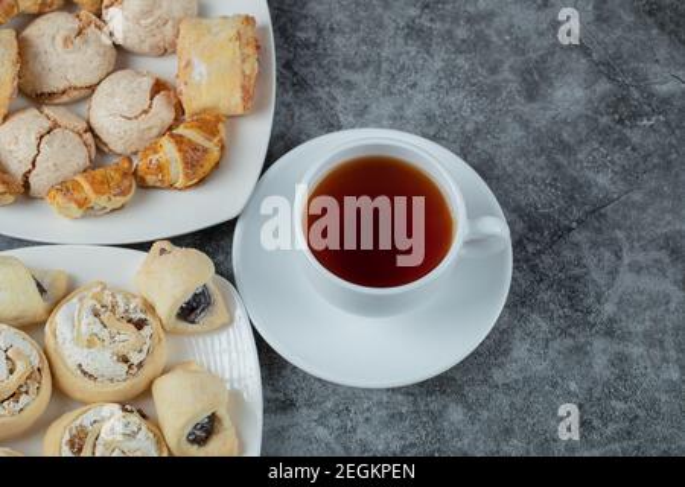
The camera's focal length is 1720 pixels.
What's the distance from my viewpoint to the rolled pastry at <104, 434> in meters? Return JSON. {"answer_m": 0.900}
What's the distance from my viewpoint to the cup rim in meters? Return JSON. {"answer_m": 0.916}
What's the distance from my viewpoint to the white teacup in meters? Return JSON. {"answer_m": 0.895}
